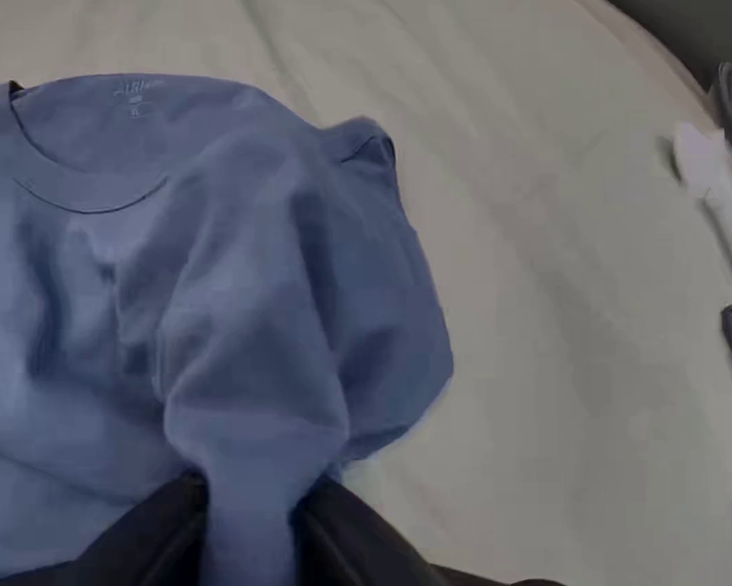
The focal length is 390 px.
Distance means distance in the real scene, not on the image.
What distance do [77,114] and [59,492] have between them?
0.172m

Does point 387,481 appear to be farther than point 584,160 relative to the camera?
No

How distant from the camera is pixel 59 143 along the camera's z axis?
13.1cm

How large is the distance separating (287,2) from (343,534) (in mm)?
301

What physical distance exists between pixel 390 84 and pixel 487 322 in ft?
0.446

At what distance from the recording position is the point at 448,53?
22.7 cm

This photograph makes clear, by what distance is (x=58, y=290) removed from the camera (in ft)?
0.348

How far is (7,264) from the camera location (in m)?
0.100

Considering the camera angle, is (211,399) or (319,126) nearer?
(211,399)

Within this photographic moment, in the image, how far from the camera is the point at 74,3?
19.6cm

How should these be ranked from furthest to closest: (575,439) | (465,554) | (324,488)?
(575,439) > (465,554) > (324,488)

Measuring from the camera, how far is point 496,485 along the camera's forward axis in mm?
123

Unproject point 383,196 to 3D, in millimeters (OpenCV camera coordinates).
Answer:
(8, -38, 154)

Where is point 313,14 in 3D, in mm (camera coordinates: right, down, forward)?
(-24, -189, 220)

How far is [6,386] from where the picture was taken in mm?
85

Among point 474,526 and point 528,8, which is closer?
point 474,526

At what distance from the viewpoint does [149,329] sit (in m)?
0.107

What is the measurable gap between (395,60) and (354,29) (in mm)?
41

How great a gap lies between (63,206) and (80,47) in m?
0.150

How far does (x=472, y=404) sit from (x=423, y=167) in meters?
0.103

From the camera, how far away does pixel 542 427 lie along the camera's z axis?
0.445 feet

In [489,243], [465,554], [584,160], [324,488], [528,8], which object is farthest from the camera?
[528,8]

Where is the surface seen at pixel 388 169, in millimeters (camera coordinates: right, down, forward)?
(11, -51, 158)
